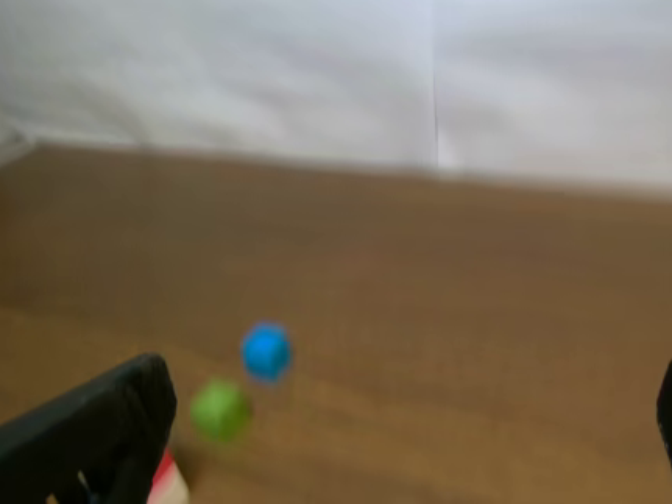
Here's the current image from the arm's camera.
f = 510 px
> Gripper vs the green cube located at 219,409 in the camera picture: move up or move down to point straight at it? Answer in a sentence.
Go down.
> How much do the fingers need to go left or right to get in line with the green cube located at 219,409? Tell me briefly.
Best guess: 132mm to the left.
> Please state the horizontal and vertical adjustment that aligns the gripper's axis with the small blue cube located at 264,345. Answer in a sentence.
Move 118mm to the left and 191mm down.
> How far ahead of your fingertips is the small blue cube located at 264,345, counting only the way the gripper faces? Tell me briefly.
227mm.
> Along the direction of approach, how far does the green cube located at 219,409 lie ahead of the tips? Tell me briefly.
Looks like 165mm.
